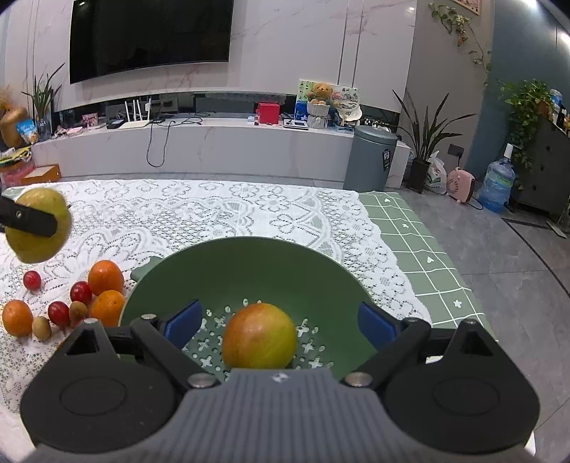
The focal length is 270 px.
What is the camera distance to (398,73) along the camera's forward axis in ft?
4.724

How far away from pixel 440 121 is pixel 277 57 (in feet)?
4.143

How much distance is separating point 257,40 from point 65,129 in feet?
5.011

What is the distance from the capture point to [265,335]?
0.661 ft

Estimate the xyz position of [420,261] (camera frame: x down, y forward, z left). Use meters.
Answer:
(0.034, 0.385, -0.223)

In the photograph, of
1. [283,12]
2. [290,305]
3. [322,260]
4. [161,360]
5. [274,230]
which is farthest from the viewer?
[283,12]

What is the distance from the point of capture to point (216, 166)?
1.546m

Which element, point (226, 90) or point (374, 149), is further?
point (226, 90)

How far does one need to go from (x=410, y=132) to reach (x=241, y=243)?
72.25 inches

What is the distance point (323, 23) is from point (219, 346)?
5.921 ft

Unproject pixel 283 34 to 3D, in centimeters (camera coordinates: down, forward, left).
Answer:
(-126.9, 129.4, -1.7)

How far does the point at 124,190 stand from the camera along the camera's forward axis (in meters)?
0.491

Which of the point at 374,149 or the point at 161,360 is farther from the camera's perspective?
the point at 374,149

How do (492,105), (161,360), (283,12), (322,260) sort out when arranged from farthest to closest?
(492,105) → (283,12) → (322,260) → (161,360)

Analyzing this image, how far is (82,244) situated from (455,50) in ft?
7.632

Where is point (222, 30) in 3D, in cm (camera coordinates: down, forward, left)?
(-123.5, 118.4, 34.7)

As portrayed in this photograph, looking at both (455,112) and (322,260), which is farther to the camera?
(455,112)

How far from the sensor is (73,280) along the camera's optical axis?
278 millimetres

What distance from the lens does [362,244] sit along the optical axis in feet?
1.336

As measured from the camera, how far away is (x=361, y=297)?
0.214 metres

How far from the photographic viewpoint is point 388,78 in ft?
4.811

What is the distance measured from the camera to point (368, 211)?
501mm

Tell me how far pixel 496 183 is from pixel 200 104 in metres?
2.292
